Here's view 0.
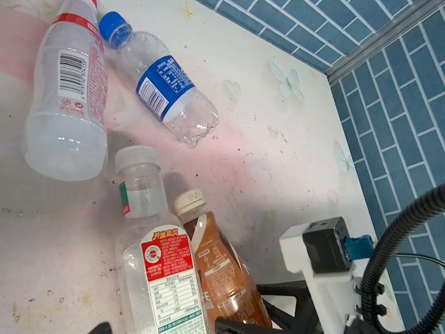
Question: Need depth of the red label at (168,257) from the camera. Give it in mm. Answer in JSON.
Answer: {"result_mm": 192}

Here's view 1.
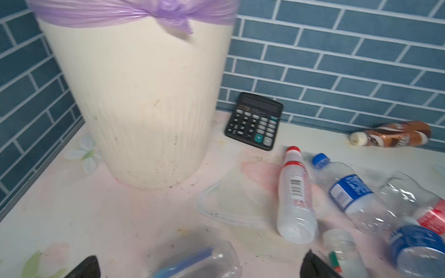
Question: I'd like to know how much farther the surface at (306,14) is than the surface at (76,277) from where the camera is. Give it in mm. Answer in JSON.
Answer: {"result_mm": 387}

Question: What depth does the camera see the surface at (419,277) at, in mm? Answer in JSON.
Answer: {"result_mm": 343}

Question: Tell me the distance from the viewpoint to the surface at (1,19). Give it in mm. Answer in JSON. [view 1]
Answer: {"result_mm": 302}

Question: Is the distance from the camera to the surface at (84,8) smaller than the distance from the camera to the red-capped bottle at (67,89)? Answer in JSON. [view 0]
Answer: {"result": false}

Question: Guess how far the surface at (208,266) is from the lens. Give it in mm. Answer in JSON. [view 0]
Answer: {"result_mm": 227}

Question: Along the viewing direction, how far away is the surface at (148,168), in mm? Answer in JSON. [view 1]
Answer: {"result_mm": 330}

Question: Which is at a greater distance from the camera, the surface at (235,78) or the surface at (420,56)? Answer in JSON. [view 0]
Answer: {"result": "surface at (420,56)"}

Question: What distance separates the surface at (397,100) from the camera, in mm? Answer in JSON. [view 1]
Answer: {"result_mm": 567}

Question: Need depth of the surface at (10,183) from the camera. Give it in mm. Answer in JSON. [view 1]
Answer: {"result_mm": 350}

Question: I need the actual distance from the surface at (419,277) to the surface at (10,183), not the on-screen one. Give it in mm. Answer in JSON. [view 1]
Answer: {"result_mm": 720}

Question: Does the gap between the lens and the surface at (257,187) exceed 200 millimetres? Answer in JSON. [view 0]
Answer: {"result": true}

